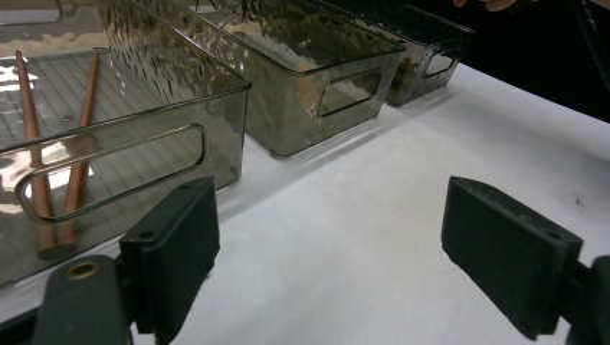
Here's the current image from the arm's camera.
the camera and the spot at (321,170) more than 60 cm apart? No
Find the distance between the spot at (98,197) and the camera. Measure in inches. 7.4 in
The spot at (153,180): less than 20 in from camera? Yes
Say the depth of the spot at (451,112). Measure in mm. 391 mm
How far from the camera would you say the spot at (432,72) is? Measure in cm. 37.9 cm
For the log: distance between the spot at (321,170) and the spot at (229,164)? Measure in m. 0.080 m
